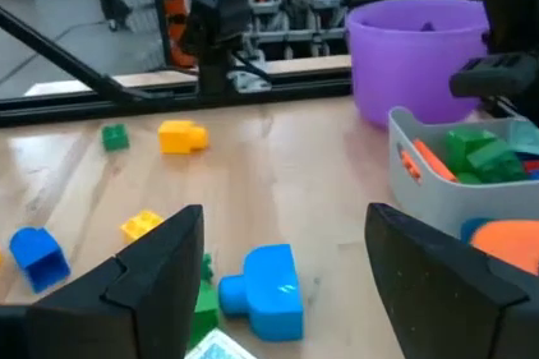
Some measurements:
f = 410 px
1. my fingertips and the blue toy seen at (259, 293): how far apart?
approximately 19.6 cm
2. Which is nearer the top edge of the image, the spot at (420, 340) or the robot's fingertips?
the robot's fingertips
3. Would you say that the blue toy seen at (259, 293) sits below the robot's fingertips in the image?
yes
